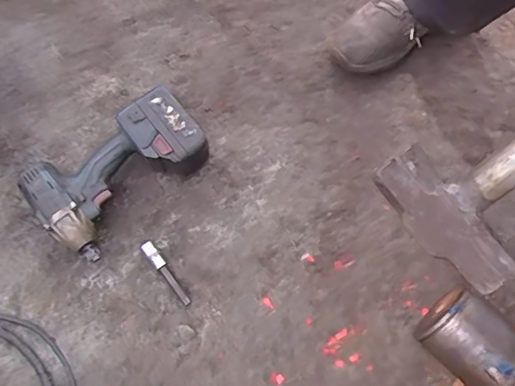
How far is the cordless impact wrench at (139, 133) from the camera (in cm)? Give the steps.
Edge pixels: (44, 229), (185, 109)
Real span across the line of sight ≈ 25.8 cm
Span in the image = √((185 − 44)² + (229 − 109)²) = 185 px
Focal length ≈ 510 px
Distance = focal length × real span ÷ span in the image = 510 × 25.8 ÷ 185 = 71.1 cm
